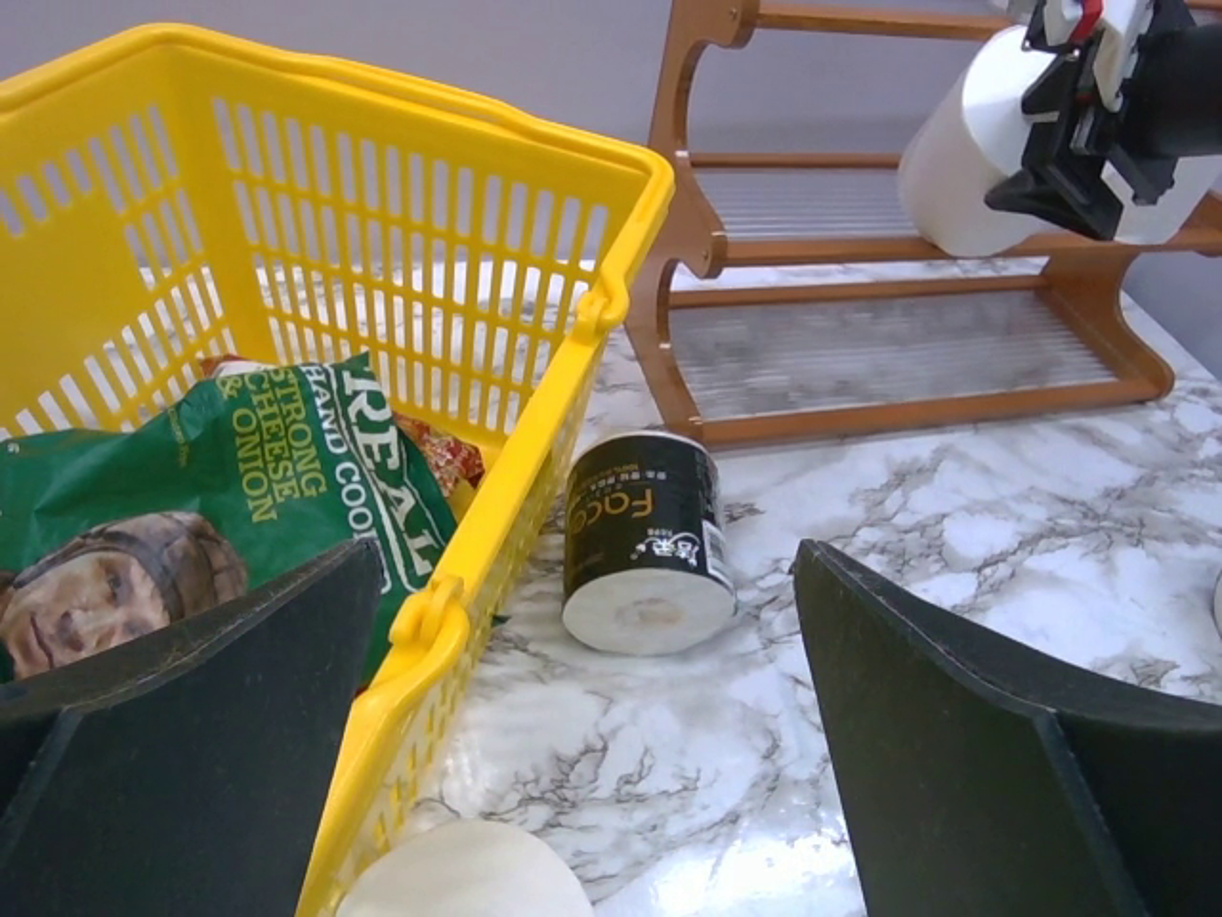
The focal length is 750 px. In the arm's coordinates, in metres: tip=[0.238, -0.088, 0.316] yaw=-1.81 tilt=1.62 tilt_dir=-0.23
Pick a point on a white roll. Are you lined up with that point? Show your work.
White roll: pixel (472, 868)
Where the gripper would land if lowered straight down: (530, 859)
Gap right in the image ≈ -0.023 m
Gap up in the image ≈ -0.004 m
Image right, in the arm's axes = (cos(yaw), sin(yaw)) = (cos(-1.81), sin(-1.81)) = (-0.237, -0.972)
Image up, in the arm's axes = (-sin(yaw), cos(yaw)) = (0.972, -0.237)
Move = gap right × image right + gap up × image up = -0.023 × (-0.237, -0.972) + (-0.004) × (0.972, -0.237) = (0.002, 0.023) m
New position = tip + move = (0.238, -0.088) + (0.002, 0.023) = (0.240, -0.065) m
Length of the move = √(0.002² + 0.023²) = 0.023 m
Lined up (within 0.02 m)? 0.023 ≥ 0.02, so no
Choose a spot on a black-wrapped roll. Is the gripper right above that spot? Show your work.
Black-wrapped roll: pixel (646, 572)
Where the gripper would land if lowered straight down: (530, 859)
Gap right in the image ≈ 0.050 m
Gap up in the image ≈ 0.144 m
Image right, in the arm's axes = (cos(yaw), sin(yaw)) = (cos(-1.81), sin(-1.81)) = (-0.237, -0.972)
Image up, in the arm's axes = (-sin(yaw), cos(yaw)) = (0.972, -0.237)
Move = gap right × image right + gap up × image up = 0.050 × (-0.237, -0.972) + 0.144 × (0.972, -0.237) = (0.128, -0.083) m
New position = tip + move = (0.238, -0.088) + (0.128, -0.083) = (0.366, -0.171) m
Length of the move = √(0.128² + (-0.083)²) = 0.153 m
Lined up (within 0.02 m)? 0.153 ≥ 0.02, so no
